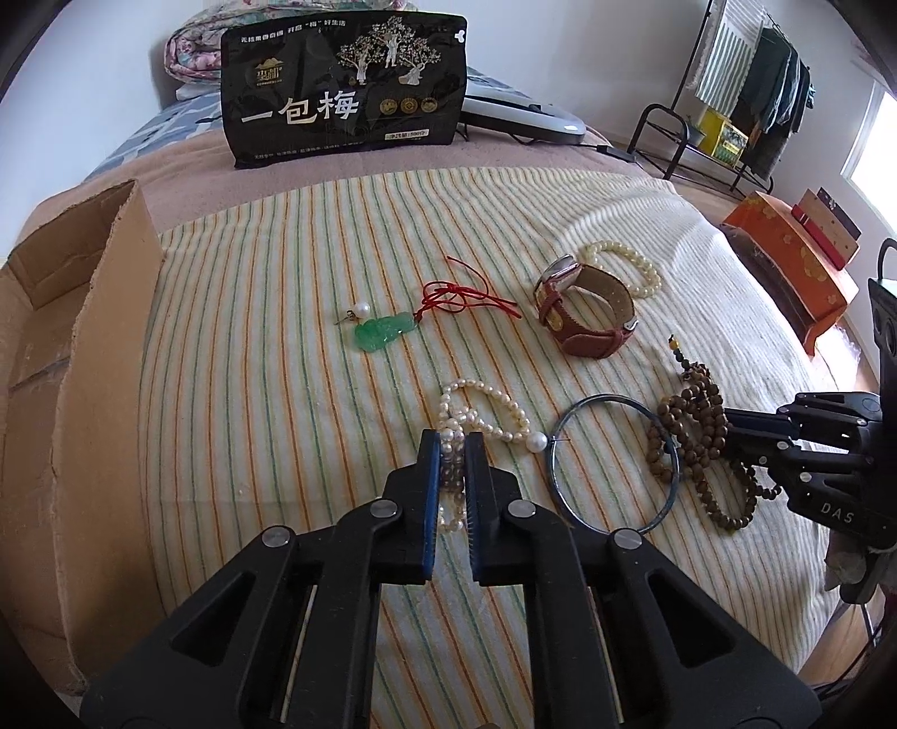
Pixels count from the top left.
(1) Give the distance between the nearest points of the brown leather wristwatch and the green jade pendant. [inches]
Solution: About 2.4 in.
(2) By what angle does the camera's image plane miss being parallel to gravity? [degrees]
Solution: About 56°.
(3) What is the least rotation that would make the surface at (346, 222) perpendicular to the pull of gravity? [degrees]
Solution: About 0°.
